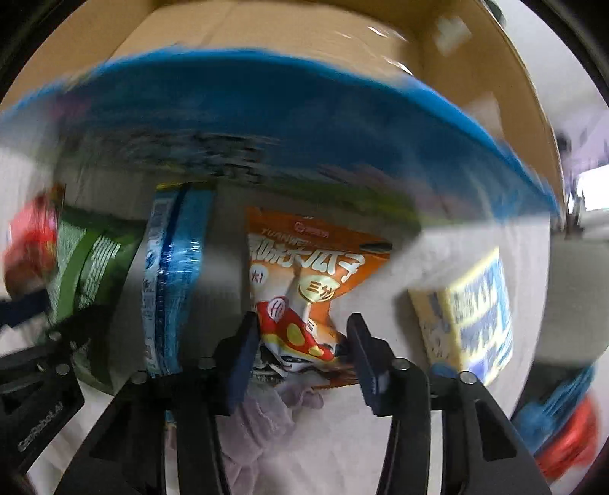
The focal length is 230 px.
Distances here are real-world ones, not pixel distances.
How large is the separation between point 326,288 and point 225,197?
0.218 feet

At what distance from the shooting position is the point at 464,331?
0.305 ft

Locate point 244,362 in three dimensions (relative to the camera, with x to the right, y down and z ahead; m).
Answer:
(-0.022, 0.039, 0.079)

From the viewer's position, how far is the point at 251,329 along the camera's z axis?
0.303 ft

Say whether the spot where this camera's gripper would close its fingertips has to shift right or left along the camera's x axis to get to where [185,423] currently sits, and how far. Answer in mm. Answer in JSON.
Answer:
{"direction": "left", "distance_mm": 33}

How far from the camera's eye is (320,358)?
0.309 ft

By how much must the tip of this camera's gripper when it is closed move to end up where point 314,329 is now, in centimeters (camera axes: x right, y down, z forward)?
(0.3, -0.7, -3.4)

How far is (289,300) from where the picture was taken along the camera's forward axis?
0.098 meters

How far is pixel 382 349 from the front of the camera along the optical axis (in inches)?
3.19

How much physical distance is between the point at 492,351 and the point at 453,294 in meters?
0.054

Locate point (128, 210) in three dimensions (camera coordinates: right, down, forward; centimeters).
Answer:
(-9.3, -2.5, 9.7)

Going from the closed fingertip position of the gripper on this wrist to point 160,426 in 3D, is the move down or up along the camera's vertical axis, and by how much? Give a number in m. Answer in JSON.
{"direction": "down", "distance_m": 0.017}

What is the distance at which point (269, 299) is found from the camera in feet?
0.324

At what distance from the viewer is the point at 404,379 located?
0.064 m

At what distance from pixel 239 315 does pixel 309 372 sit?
4.3 cm

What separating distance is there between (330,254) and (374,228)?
0.034 meters

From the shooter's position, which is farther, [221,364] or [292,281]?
[292,281]

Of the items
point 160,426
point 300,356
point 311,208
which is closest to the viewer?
point 160,426

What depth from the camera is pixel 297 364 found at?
96 millimetres

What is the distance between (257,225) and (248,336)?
51 mm

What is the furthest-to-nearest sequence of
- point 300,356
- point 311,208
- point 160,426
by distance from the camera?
point 311,208 → point 300,356 → point 160,426

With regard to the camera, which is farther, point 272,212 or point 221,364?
point 272,212

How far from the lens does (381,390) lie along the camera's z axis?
65mm

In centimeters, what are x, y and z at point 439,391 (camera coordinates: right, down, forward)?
(4.5, 4.5, 6.0)

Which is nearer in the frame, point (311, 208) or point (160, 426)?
point (160, 426)

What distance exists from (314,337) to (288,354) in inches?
0.53

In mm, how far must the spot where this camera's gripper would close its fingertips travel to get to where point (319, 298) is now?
36
